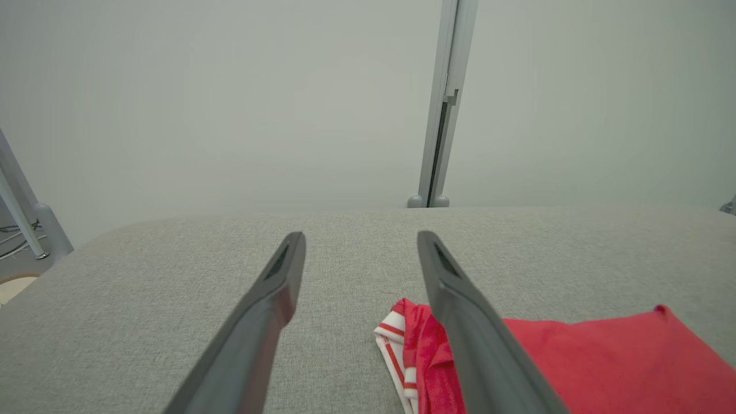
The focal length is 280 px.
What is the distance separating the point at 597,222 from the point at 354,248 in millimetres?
364

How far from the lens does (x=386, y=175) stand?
2.426 feet

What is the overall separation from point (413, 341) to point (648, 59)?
0.919 meters

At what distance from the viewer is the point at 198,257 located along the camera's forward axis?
30.7cm

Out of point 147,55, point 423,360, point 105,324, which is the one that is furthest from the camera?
point 147,55

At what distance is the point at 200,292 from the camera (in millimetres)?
255

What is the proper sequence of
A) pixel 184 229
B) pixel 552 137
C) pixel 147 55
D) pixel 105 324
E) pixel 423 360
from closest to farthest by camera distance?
1. pixel 423 360
2. pixel 105 324
3. pixel 184 229
4. pixel 147 55
5. pixel 552 137

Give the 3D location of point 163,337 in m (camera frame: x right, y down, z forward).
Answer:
(-0.161, 0.092, 0.213)

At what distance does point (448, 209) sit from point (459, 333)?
0.375 meters

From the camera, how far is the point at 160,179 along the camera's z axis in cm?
68.5

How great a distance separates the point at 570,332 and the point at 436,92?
0.600 meters

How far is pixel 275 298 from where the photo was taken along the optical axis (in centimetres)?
7.8

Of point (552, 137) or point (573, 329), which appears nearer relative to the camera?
point (573, 329)

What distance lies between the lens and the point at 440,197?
78.5 centimetres

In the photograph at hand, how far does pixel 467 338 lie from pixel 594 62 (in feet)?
2.824

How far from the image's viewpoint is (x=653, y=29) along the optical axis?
60.8cm

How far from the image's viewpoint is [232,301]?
0.246 meters

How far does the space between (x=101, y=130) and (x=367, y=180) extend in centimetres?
63.3

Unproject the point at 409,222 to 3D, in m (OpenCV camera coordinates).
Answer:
(0.055, 0.003, 0.389)

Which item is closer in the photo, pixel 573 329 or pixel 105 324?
pixel 573 329

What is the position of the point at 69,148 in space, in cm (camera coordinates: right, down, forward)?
(-70.7, -17.0, 62.2)

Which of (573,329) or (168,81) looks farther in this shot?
(168,81)

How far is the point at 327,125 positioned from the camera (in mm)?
663
